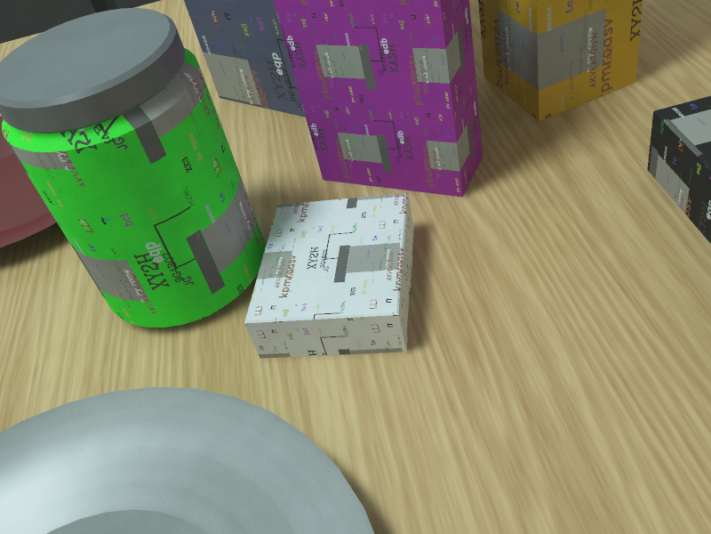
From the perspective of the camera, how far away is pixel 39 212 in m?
0.458

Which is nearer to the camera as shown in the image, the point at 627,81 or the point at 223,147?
the point at 223,147

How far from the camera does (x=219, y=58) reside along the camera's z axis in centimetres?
49.8

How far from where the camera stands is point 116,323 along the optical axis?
375 millimetres

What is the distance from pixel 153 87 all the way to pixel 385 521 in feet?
0.629

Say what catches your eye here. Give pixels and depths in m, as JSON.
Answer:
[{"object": "jar", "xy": [132, 164], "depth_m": 0.294}]

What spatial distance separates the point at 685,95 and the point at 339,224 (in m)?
0.227

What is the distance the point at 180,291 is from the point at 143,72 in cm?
10.6

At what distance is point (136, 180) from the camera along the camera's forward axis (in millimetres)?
299

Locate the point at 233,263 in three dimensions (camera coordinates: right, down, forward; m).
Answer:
(-0.060, -0.002, 0.353)

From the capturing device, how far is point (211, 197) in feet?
1.075

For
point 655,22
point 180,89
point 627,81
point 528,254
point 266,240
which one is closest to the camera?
point 180,89

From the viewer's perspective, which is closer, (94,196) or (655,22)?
(94,196)

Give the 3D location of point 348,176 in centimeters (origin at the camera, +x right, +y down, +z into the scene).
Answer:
(-0.4, -5.3, 41.9)

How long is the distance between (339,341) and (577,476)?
114 mm

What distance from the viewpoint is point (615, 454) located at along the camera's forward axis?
26.9 centimetres

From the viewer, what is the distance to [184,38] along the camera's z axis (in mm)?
621

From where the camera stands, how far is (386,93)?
36.6cm
